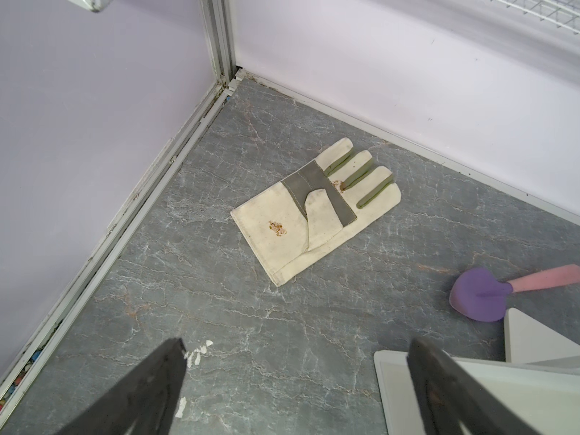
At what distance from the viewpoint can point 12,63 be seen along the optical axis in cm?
21.2

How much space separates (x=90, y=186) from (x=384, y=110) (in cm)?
47.7

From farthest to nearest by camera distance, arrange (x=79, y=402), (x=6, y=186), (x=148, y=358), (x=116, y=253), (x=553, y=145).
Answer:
(x=553, y=145) → (x=116, y=253) → (x=79, y=402) → (x=6, y=186) → (x=148, y=358)

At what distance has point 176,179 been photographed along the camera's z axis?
390mm

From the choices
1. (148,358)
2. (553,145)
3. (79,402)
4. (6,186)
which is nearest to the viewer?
(148,358)

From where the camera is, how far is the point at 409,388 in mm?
267

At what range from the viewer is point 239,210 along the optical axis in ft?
1.22

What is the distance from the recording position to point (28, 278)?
0.944 ft

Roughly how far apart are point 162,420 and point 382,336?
322 mm

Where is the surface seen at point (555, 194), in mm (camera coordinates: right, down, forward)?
(482, -40, 441)

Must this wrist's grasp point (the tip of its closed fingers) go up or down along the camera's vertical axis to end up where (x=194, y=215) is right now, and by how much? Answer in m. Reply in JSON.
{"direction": "up", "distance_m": 0.052}

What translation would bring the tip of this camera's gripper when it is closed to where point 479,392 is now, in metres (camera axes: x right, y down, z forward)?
(0.051, -0.005, -0.029)

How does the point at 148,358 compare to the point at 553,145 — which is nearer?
the point at 148,358

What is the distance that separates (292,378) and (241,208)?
0.747 ft

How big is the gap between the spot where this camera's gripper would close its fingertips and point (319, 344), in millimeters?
260

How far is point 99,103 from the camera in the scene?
0.30m

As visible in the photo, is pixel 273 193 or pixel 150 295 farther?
pixel 273 193

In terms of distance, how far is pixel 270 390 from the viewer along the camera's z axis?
306 mm

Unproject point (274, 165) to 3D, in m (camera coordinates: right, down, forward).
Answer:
(-0.026, -0.084, 0.415)

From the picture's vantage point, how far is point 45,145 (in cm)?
25.9

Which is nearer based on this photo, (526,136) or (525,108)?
(525,108)

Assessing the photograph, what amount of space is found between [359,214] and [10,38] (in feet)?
1.37

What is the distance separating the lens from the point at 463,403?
0.07 metres

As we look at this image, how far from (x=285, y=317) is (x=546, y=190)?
517 millimetres

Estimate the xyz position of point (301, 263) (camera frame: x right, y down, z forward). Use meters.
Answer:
(0.016, 0.062, 0.358)

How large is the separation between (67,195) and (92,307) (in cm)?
13.6

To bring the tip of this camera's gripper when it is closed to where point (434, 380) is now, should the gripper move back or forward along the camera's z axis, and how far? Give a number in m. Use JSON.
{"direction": "back", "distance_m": 0.018}
